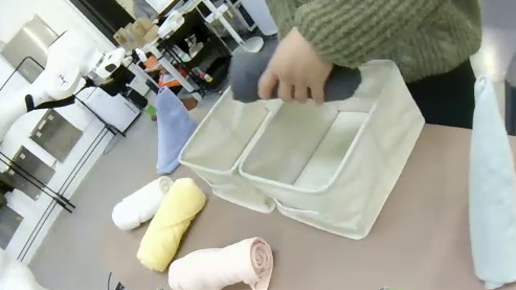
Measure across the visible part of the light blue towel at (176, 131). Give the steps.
True size ≈ 21.0 cm
Edge pixels: (175, 95), (177, 166)
Size in the image = √((177 - 175)² + (166 - 95)²) = 71 px
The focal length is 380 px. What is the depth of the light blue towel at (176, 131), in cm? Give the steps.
Distance = focal length · true size / size in the image = 380 · 21.0 / 71 = 112.4 cm
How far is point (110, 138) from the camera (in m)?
4.29
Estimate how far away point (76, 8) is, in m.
3.61
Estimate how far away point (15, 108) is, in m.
0.74
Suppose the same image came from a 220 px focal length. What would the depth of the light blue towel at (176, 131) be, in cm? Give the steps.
Distance = focal length · true size / size in the image = 220 · 21.0 / 71 = 65.1 cm
